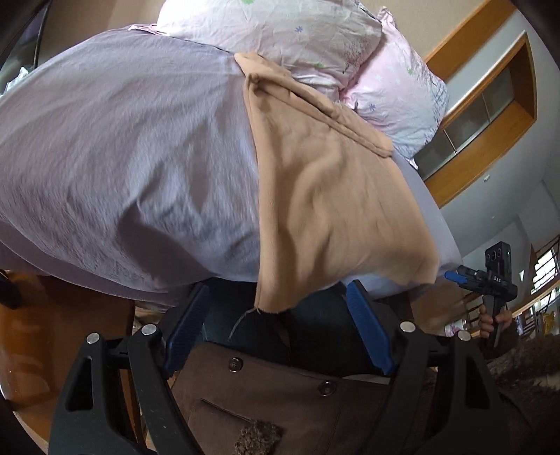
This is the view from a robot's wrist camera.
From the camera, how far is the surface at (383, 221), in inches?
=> 11.0
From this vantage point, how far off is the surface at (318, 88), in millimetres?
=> 465
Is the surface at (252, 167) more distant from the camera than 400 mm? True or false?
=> false
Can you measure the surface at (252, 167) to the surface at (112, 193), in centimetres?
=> 11.5
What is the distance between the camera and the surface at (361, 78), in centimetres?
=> 49.3
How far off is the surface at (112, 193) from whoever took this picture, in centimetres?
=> 10.7
